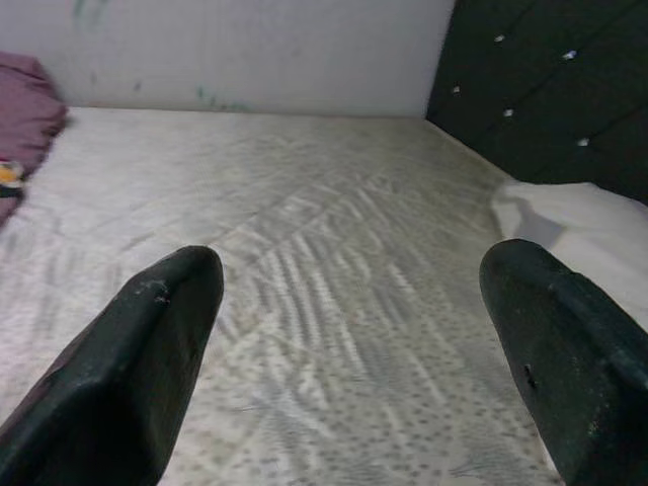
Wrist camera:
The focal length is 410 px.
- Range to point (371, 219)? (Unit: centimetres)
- Approx. 88.5 cm
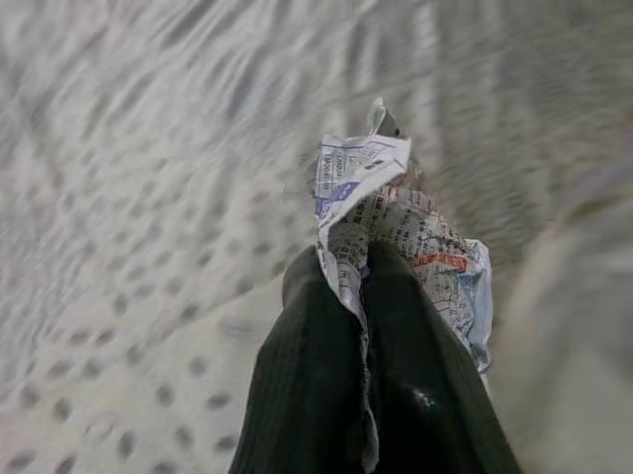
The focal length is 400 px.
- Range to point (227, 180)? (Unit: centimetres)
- Approx. 23.0 cm
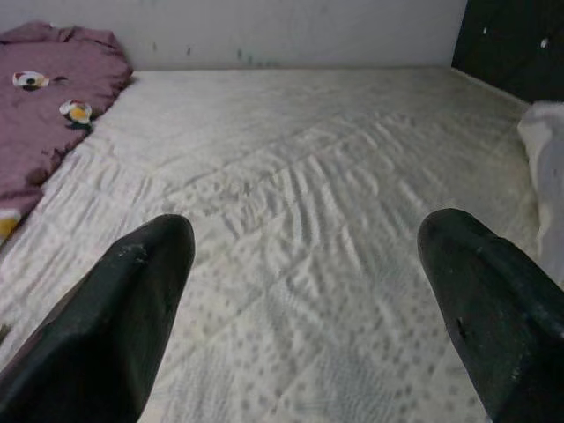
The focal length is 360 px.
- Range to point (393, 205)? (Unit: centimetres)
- Approx. 59.9 cm
